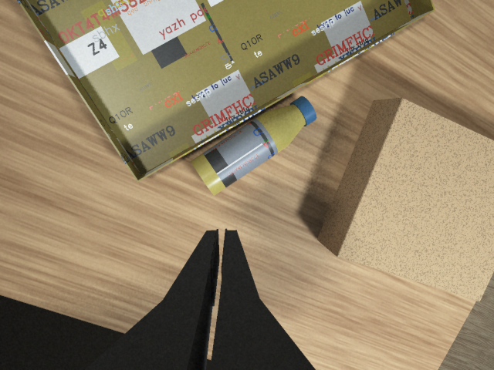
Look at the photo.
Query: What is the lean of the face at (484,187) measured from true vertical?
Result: 90°.
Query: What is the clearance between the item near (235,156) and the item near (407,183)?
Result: 2.7 in.
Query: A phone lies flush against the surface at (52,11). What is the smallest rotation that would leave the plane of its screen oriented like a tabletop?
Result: 0°.
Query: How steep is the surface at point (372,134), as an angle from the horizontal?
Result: 90°.
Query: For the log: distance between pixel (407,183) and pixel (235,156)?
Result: 7.4 in.
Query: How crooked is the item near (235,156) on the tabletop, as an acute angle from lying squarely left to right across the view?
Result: 33°.
